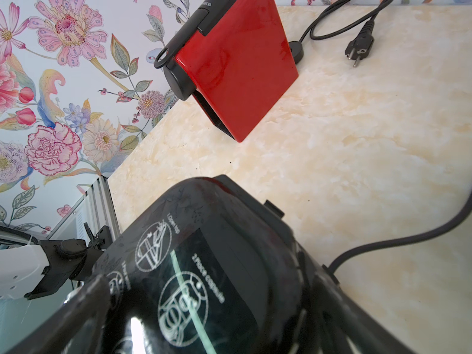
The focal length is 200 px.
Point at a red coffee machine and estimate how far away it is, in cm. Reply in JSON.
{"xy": [225, 61], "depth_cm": 33.2}
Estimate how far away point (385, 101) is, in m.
0.304
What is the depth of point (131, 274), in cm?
9.5
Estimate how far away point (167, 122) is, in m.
0.620
